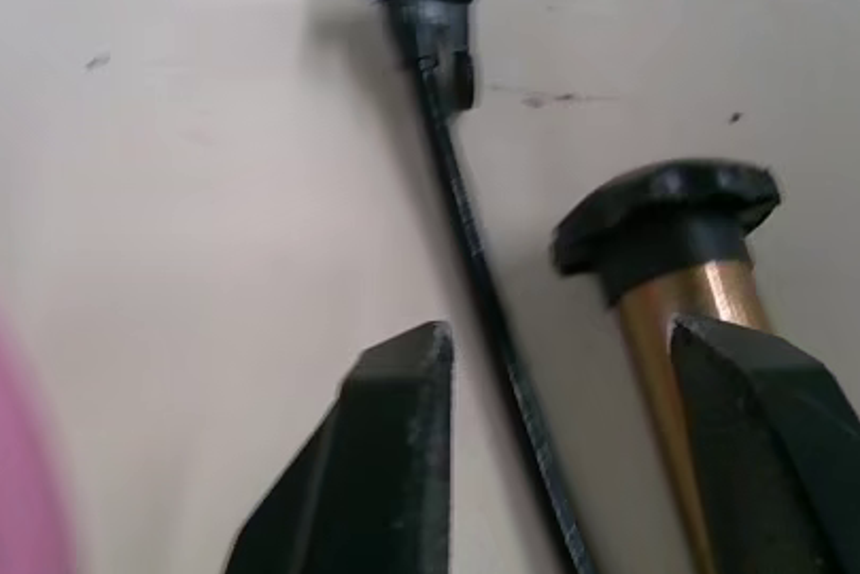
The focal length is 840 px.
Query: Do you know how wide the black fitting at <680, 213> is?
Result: 1.9 cm
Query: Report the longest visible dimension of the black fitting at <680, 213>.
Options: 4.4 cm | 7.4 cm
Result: 4.4 cm
